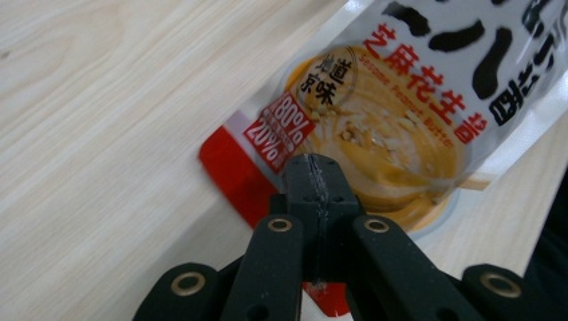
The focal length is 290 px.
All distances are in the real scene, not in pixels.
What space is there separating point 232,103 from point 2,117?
0.349 ft

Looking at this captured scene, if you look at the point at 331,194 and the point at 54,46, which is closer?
the point at 331,194

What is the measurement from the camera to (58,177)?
0.424ft

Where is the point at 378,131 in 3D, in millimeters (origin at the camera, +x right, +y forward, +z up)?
(37, 115, 11)

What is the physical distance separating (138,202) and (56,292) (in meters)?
0.045

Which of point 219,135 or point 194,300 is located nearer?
point 194,300

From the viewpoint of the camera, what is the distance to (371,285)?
6.0 cm

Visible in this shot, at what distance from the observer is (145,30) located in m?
0.160

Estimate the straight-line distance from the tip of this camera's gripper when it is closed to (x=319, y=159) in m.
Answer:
0.017

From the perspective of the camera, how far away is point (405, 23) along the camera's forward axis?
107 mm

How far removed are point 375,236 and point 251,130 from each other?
0.081 metres

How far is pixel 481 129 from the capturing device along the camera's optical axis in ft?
0.352

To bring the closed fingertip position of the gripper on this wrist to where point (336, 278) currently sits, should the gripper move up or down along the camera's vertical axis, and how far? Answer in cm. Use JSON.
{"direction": "down", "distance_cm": 2.5}

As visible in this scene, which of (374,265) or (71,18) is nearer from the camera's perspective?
(374,265)

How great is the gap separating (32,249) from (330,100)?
0.449 feet

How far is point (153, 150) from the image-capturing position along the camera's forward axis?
139 millimetres

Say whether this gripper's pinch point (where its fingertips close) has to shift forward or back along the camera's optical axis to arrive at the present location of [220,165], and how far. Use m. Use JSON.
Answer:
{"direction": "forward", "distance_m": 0.020}

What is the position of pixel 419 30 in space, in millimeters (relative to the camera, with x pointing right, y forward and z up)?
(50, 106, 48)

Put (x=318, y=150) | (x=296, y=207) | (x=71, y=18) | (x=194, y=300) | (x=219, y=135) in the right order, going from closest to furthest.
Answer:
1. (x=194, y=300)
2. (x=296, y=207)
3. (x=318, y=150)
4. (x=219, y=135)
5. (x=71, y=18)

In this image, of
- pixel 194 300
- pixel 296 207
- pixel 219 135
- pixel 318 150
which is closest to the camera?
pixel 194 300

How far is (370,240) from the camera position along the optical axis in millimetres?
65

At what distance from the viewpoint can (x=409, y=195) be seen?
10.5cm

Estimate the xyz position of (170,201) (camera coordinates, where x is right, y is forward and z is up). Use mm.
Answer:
(-52, 132, -18)

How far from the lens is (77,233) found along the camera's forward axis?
12.3cm

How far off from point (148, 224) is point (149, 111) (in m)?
0.056

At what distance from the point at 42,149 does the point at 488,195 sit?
0.221m

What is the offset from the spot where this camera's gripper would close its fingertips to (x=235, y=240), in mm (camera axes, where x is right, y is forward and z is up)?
(-32, 16, -28)
